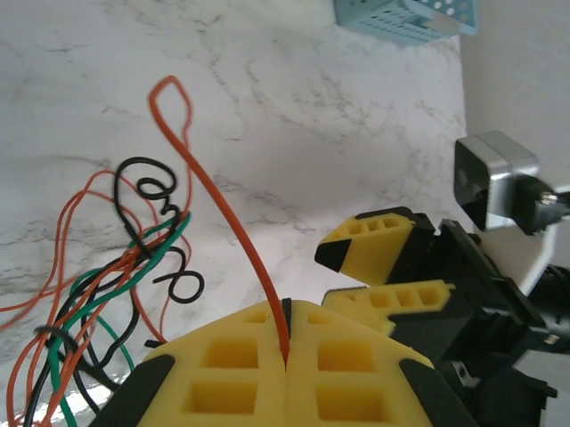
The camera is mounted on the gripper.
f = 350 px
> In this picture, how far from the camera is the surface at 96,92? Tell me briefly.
Seen from the camera, the surface at 96,92 lies at a depth of 21.7 cm.
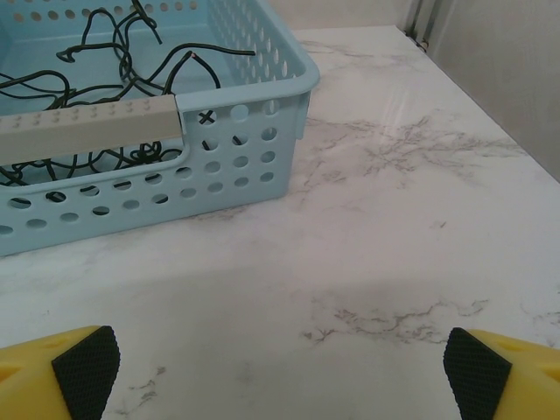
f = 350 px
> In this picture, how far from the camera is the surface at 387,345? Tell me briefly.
Seen from the camera, the surface at 387,345 lies at a depth of 15.9 cm.
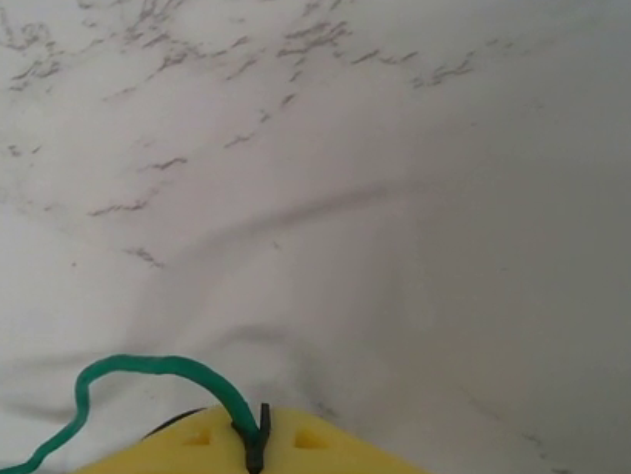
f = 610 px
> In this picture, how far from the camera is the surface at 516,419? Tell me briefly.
Seen from the camera, the surface at 516,419 lies at a depth of 10.5 cm.
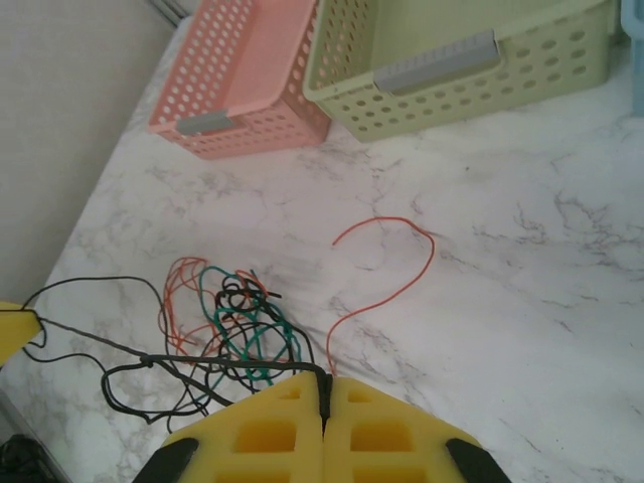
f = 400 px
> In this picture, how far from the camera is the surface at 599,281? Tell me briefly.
Seen from the camera, the surface at 599,281 lies at a depth of 23.2 cm.
